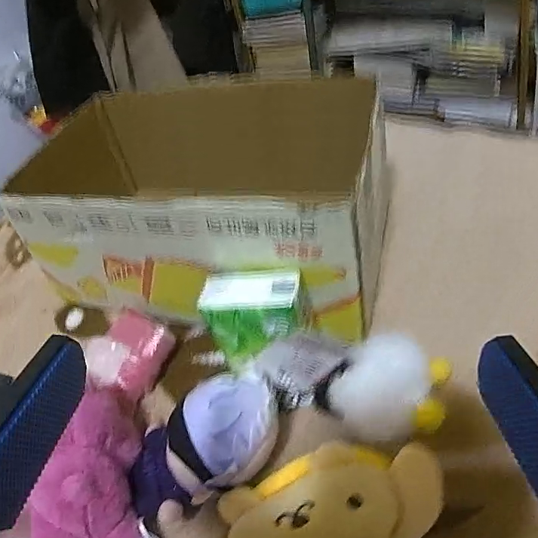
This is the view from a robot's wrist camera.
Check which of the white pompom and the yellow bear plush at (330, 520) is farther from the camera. The white pompom.
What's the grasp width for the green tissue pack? 4.1 cm.
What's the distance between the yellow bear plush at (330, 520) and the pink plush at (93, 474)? 12.5 cm.
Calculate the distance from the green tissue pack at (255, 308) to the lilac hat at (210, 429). 6.4 cm.
